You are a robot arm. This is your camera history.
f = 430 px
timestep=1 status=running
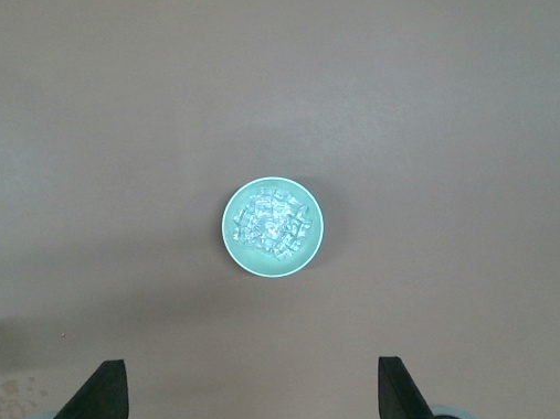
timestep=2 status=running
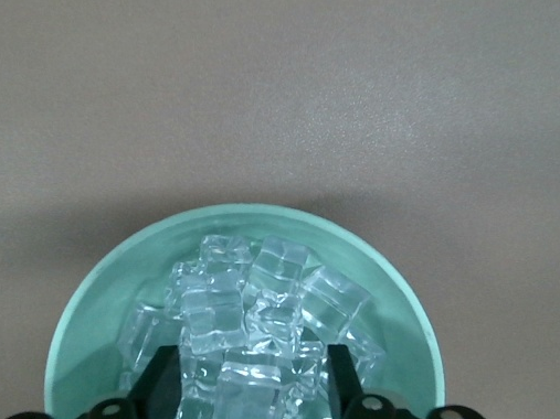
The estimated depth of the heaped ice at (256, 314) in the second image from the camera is 162 millimetres.
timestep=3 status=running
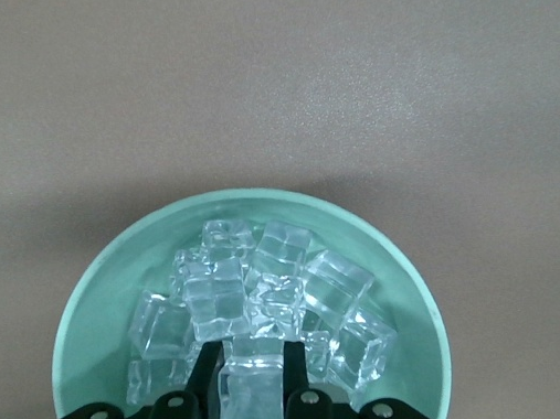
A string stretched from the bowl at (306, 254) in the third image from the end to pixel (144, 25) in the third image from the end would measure 389 millimetres.
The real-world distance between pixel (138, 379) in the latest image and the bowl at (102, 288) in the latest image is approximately 49 millimetres.
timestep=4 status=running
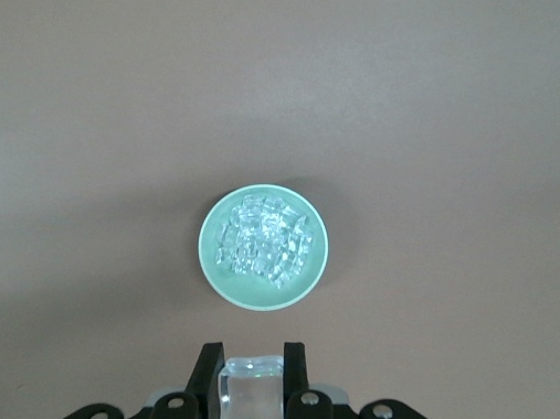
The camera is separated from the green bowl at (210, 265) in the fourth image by 455 millimetres.
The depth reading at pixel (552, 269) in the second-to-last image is 195 millimetres.
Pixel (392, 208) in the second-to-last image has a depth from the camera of 191 millimetres.
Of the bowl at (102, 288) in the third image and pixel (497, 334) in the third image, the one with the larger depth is pixel (497, 334) in the third image.
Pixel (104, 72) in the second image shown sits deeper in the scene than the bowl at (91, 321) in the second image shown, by 34 millimetres.
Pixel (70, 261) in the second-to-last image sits 193 millimetres from the camera.
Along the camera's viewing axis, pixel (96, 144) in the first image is 605 millimetres out.
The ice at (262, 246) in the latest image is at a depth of 469 millimetres.
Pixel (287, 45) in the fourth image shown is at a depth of 460 millimetres.
